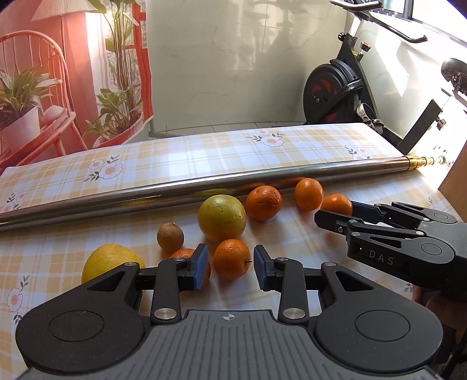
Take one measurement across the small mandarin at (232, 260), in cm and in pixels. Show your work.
Actual size ≈ 3.5 cm
Edges: (232, 238), (232, 279)
Size in the image = 279 - 238 = 41 px
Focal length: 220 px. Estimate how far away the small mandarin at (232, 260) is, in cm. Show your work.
Depth = focal length · actual size / size in the image = 220 · 3.5 / 41 = 18.8 cm
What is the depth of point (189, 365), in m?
0.04
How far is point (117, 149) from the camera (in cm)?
33.5
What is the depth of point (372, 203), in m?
0.27
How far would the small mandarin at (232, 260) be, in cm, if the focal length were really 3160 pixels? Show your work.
Depth = focal length · actual size / size in the image = 3160 · 3.5 / 41 = 269.8 cm
